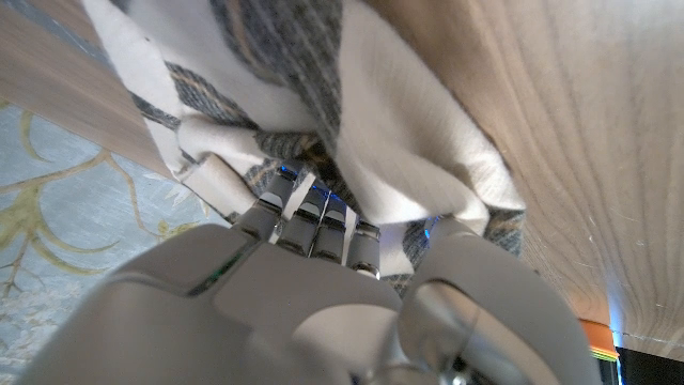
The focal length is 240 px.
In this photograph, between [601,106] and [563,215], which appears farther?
[563,215]

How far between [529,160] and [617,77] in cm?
4.8

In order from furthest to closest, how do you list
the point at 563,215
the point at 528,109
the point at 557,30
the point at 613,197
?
1. the point at 563,215
2. the point at 613,197
3. the point at 528,109
4. the point at 557,30

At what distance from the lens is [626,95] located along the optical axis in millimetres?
95

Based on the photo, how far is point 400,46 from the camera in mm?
89

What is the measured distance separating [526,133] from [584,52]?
0.038 meters

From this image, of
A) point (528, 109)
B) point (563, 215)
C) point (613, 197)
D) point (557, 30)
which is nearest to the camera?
point (557, 30)

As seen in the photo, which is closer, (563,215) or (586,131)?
(586,131)

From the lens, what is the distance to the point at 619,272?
21.1cm

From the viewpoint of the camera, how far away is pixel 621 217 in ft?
0.505

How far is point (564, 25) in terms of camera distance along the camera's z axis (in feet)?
0.267

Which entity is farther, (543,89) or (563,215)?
(563,215)

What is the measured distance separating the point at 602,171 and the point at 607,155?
0.042 feet

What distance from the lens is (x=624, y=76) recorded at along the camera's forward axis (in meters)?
0.090

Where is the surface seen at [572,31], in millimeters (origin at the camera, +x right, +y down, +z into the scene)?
(78, -54, 82)

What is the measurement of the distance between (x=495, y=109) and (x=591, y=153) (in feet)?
0.189

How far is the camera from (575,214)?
0.529ft

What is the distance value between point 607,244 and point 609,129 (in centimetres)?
12.2

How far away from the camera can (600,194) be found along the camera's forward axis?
0.141 meters

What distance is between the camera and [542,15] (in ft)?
0.264

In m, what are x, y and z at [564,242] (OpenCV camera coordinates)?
(0.176, 0.031, 0.191)

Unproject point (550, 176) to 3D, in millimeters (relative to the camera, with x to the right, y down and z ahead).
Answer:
(120, -13, 139)
